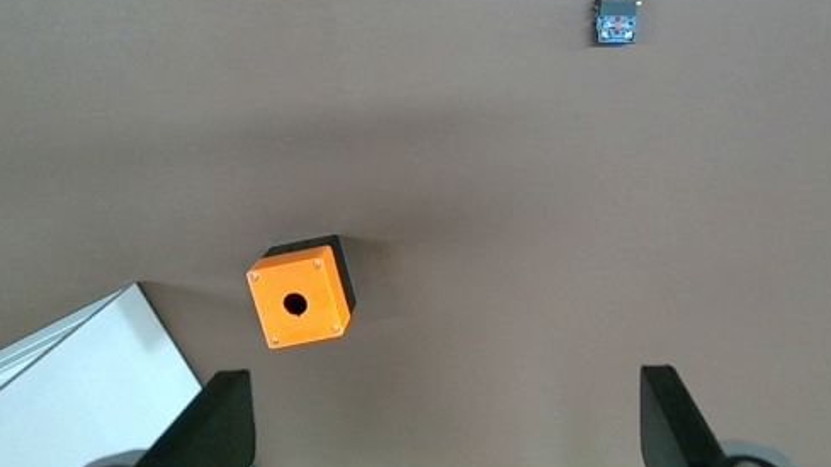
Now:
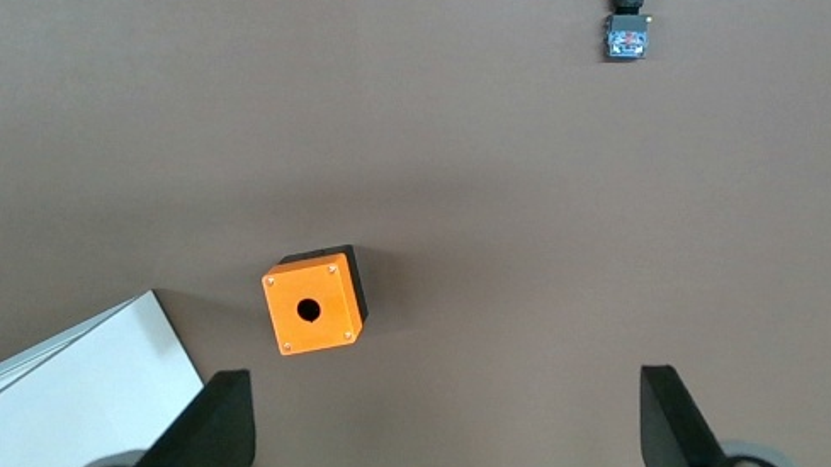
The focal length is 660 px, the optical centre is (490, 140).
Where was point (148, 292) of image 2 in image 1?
[133, 286]
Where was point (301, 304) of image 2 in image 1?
[287, 299]
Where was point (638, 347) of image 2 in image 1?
[630, 335]
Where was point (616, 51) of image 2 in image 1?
[604, 37]
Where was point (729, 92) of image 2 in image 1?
[722, 76]
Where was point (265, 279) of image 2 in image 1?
[250, 274]
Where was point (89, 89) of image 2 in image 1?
[61, 80]
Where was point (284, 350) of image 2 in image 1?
[272, 344]
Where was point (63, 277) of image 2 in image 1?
[46, 272]
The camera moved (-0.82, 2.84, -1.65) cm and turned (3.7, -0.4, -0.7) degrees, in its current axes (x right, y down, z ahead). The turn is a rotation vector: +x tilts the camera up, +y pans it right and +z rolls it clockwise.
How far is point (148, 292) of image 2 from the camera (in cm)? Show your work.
In image 1: (133, 286)
Lens distortion: small
With the camera's turn undone = (133, 286) rotated by (-3.7, 0.4, 0.7) degrees = (131, 326)
Parallax in y = 326 - 292 = 34 px
Pixels from centre = 326 - 140 = 186 px
Depth = (focal length * move down - pixels from centre * move ahead) / parallax = (660 * 2.84 - 186 * (-1.65)) / 34 = (1874.4 - (-306.9)) / 34 = 2181.3 / 34 = 64.2 cm
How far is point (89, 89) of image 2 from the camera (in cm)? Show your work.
In image 1: (61, 80)
Lens distortion: small
With the camera's turn undone = (61, 80) rotated by (-3.7, 0.4, 0.7) degrees = (70, 118)
Parallax in y = 118 - 89 = 29 px
Pixels from centre = 118 - 140 = -22 px
Depth = (focal length * move down - pixels from centre * move ahead) / parallax = (660 * 2.84 - (-22) * (-1.65)) / 29 = (1874.4 - 36.3) / 29 = 1838.1 / 29 = 63.4 cm
